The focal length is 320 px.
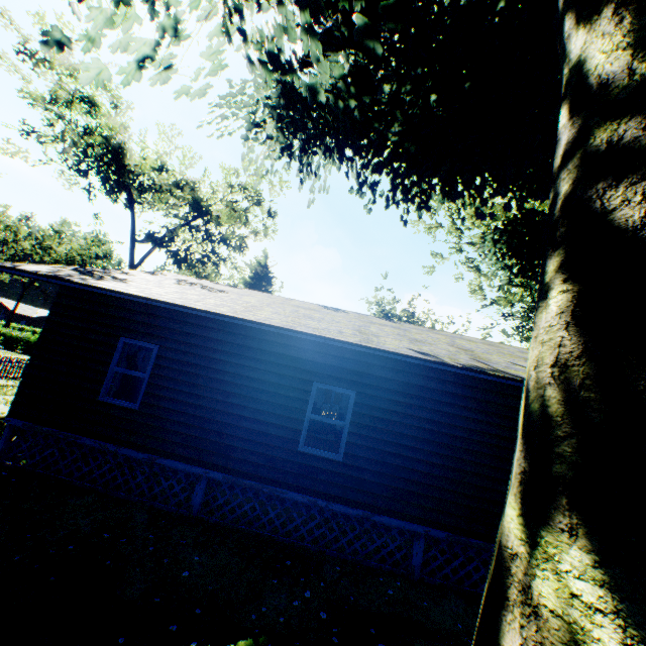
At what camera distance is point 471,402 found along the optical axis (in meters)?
7.54

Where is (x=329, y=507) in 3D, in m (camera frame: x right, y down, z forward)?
(0.14, 4.04, 7.08)

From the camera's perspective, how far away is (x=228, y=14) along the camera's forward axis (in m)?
6.77

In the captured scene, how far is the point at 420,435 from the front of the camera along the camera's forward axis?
7.43 m

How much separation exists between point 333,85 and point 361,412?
33.3ft

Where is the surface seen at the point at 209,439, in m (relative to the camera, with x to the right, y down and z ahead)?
(-2.66, 2.73, 7.57)

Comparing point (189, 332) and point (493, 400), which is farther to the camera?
point (189, 332)

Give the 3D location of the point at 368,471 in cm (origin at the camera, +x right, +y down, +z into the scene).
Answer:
(104, 337, 730)

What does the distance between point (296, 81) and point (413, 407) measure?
7.26 meters

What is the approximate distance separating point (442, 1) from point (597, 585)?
37.9ft

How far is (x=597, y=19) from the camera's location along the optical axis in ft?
7.09

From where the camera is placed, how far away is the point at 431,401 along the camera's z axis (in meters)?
7.58

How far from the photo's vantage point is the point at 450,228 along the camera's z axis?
31.2m

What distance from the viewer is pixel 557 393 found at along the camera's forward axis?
160 centimetres

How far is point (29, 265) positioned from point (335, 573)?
988cm

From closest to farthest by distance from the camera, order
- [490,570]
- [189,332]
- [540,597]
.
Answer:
[540,597], [490,570], [189,332]

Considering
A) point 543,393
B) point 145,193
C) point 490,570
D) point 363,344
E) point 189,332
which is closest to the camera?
point 543,393

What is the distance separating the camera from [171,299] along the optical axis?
728cm

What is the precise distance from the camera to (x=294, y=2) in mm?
6840

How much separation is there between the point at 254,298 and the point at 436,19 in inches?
336

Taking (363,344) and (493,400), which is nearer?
(363,344)

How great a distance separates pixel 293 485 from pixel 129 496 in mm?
3797

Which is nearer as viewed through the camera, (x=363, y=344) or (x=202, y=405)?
(x=363, y=344)
